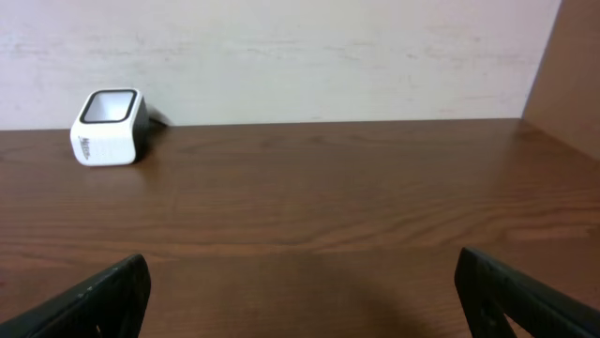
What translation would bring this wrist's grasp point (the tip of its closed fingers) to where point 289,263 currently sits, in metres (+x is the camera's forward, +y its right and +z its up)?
(0.209, -0.008, -0.061)

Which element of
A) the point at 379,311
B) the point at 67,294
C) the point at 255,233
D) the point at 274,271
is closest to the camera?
the point at 67,294

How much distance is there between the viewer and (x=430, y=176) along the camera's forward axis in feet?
1.45

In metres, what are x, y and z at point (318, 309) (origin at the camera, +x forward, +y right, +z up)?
(0.260, 0.018, -0.121)

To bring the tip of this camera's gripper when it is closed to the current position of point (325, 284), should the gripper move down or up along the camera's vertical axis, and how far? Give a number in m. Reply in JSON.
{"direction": "down", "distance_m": 0.074}

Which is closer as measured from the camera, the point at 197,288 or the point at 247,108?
the point at 197,288

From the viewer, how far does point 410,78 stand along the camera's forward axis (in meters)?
0.57

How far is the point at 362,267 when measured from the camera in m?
0.30

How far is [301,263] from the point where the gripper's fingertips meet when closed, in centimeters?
21.8

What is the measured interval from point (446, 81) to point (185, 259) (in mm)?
547

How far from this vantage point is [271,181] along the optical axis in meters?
0.43

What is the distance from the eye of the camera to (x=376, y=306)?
26.2 centimetres

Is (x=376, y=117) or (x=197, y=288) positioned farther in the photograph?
(x=376, y=117)

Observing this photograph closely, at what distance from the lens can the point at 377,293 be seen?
0.27 metres

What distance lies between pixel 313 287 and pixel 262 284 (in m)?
0.05

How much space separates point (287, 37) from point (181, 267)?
0.40 meters

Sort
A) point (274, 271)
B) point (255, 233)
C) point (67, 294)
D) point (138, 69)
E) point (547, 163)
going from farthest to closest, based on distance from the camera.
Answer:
1. point (138, 69)
2. point (547, 163)
3. point (255, 233)
4. point (274, 271)
5. point (67, 294)

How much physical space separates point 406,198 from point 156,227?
309mm

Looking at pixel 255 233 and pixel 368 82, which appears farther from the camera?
pixel 368 82

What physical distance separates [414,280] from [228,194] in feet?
0.80

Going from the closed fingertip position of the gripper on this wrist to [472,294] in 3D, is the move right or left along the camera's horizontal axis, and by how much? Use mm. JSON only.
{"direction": "right", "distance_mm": 51}

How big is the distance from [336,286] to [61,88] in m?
0.59

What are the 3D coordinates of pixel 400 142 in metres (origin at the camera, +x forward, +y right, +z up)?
(0.536, 0.183, 0.045)

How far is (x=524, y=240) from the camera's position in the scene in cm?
33.0

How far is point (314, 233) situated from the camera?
34.0 cm

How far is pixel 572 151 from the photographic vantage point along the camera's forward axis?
511 millimetres

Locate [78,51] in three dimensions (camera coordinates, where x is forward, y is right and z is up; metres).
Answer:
(0.512, -0.372, 0.198)
